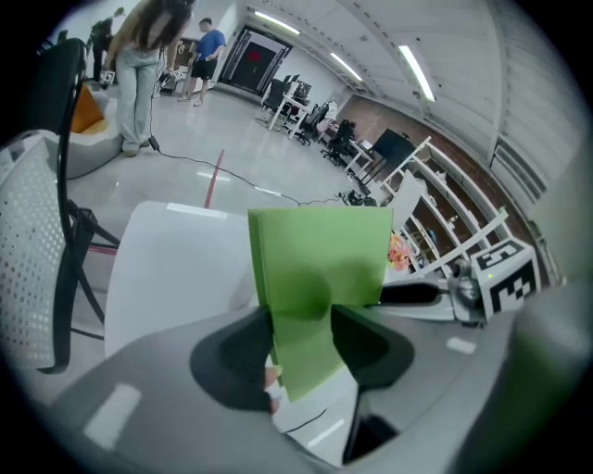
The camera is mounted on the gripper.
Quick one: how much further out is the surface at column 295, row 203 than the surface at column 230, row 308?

around 1.11 m

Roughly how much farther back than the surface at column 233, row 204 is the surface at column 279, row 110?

around 1.20 m

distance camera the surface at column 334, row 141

around 3.23 m

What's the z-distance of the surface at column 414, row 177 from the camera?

around 2.57 m

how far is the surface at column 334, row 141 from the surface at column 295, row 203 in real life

around 3.06 m

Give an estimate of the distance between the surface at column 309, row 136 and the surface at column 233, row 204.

around 3.29 m

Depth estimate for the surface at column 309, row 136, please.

around 3.12 m

